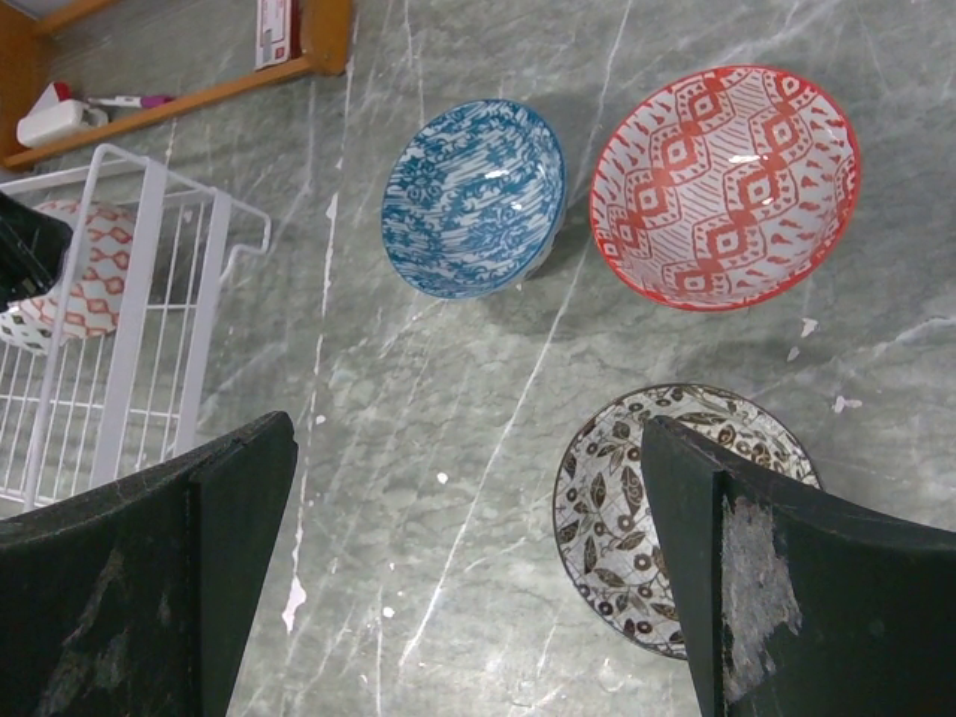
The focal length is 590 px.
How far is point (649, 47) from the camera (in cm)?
35.8
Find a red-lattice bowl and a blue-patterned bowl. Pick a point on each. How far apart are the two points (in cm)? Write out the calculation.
Red-lattice bowl: at (725, 190), depth: about 31.3 cm
Blue-patterned bowl: at (472, 205), depth: about 38.3 cm
Gap across the image: about 13.8 cm
Depth gap = 38.3 - 31.3 = 7.0 cm
Straight-line distance = sqrt(gap across the image^2 + depth gap^2) = sqrt(13.8^2 + 7.0^2) = 15.5 cm
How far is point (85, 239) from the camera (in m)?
0.44
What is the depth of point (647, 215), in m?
0.32
